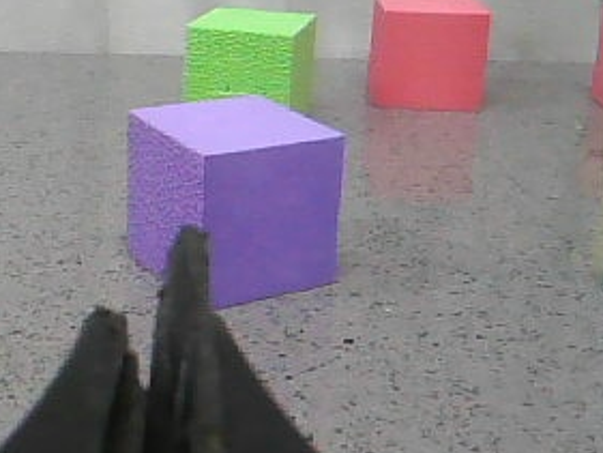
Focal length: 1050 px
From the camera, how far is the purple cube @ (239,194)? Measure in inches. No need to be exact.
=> 14 in
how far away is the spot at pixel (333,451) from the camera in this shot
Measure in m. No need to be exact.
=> 0.30 m
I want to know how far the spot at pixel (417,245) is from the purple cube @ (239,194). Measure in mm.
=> 109 mm
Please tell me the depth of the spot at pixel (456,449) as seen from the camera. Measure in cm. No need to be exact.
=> 31 cm
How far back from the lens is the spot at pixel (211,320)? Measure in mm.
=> 107 mm
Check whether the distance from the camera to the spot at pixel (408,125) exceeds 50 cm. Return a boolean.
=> true
